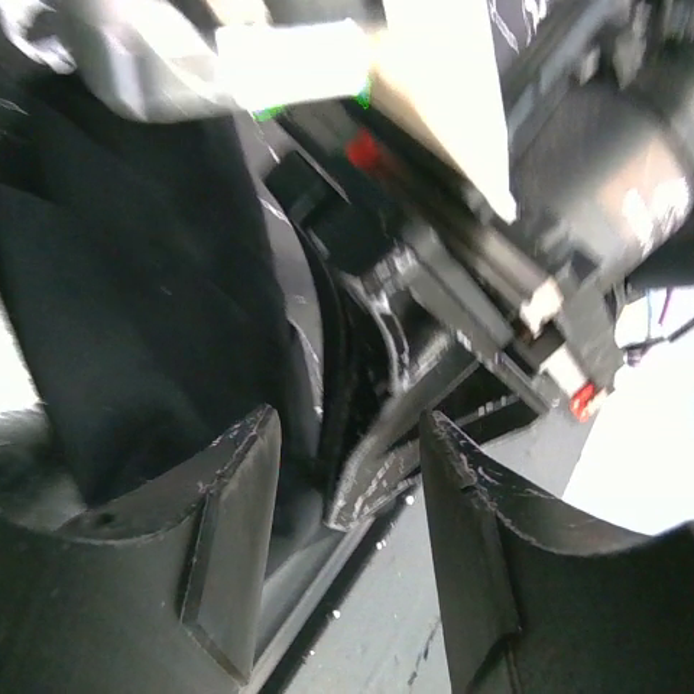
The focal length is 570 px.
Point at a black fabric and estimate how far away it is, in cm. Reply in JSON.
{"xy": [120, 230], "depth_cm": 17.4}
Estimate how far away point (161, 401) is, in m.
0.182
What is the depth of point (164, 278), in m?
0.184
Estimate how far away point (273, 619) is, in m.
0.232
